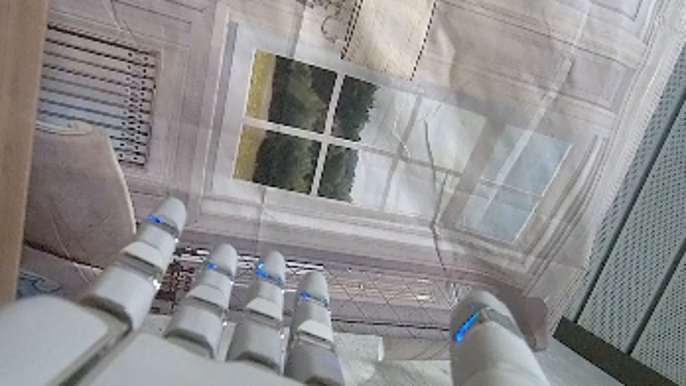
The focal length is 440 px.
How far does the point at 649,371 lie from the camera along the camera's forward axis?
4.295 feet

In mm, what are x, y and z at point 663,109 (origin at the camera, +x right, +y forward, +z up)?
(941, 1504, 214)

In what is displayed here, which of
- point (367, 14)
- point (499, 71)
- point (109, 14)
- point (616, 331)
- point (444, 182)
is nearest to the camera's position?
point (109, 14)

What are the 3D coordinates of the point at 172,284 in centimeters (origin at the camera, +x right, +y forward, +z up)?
(-24.4, 58.7, -12.0)

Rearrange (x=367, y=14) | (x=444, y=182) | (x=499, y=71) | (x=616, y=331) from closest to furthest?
1. (x=367, y=14)
2. (x=499, y=71)
3. (x=444, y=182)
4. (x=616, y=331)

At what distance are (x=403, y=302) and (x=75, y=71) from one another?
23.01 inches

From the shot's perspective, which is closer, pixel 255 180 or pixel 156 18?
pixel 156 18

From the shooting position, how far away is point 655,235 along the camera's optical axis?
140.9 centimetres

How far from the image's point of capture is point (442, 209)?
75.7cm

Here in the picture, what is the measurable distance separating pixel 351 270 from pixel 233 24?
0.377 meters

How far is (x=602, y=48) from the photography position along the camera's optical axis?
702 millimetres

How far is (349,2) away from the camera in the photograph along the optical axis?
61.5 cm

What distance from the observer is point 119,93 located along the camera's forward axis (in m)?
0.546

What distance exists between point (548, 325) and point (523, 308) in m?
0.068

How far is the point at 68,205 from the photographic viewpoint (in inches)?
20.86

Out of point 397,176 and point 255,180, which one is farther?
point 397,176

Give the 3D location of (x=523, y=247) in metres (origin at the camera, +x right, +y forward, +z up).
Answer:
(0.302, 0.791, -0.091)

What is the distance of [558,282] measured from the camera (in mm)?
826

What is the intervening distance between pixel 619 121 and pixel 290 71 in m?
0.507

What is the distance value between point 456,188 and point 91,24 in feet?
1.832

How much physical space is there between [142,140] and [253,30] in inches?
7.75

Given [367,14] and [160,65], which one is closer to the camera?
[160,65]

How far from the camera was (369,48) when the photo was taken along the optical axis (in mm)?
641
